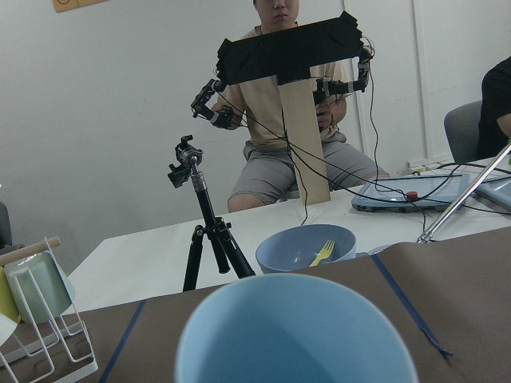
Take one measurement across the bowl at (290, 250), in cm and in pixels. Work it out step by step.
Physical span ≈ 19.8 cm
Edge pixels: (255, 256), (355, 236)
Apparent span = √((355 − 255)² + (256 − 236)²) = 102 px
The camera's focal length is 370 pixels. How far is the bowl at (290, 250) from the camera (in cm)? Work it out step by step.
Distance = focal length × physical span ÷ apparent span = 370 × 19.8 ÷ 102 = 71.8 cm
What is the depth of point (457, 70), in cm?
241.5
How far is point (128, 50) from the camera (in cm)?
226.7
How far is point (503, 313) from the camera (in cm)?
42.7
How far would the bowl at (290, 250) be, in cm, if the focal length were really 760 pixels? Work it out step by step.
Distance = focal length × physical span ÷ apparent span = 760 × 19.8 ÷ 102 = 147.5 cm
